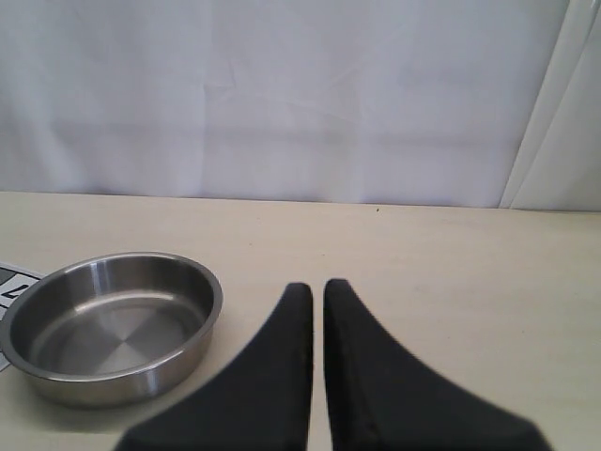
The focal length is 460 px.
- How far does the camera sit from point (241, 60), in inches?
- 25.6 in
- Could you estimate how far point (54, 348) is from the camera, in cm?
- 41.5 cm
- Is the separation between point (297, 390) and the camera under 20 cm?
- yep
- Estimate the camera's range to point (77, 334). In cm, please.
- 43.5 cm
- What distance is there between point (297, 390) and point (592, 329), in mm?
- 519 mm
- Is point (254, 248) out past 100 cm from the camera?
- nope
